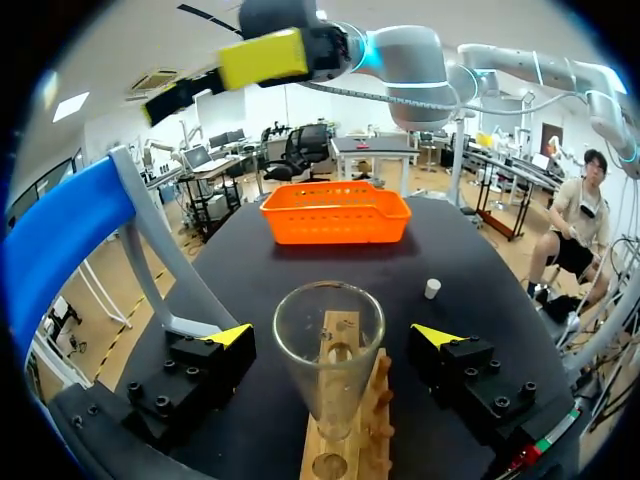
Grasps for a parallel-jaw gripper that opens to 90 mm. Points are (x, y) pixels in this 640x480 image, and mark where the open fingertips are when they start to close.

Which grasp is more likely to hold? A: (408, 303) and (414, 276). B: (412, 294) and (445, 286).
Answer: B

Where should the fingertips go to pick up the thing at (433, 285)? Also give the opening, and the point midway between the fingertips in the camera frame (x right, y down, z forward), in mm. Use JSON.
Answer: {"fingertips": [[418, 288], [443, 297]], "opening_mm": 42, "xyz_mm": [155, 66, 296]}

